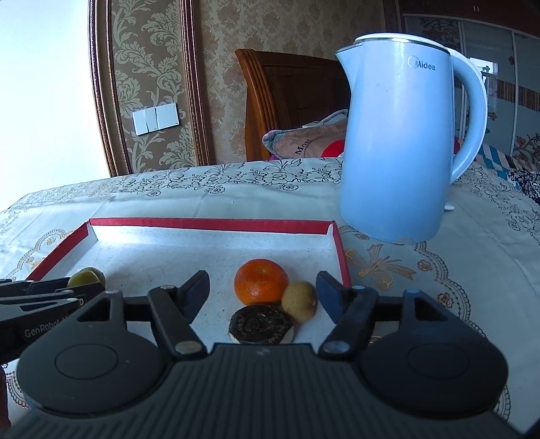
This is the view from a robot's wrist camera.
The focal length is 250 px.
Weighing pixel (72, 186) against pixel (102, 126) for camera distance, the nearer is pixel (72, 186).
Out of pixel (212, 82) and pixel (83, 113), closest to the camera is pixel (83, 113).
Looking through the camera, pixel (322, 268) is about 0.234 m away.
Seen from the camera, pixel (76, 298) lies at a depth of 0.127 m.
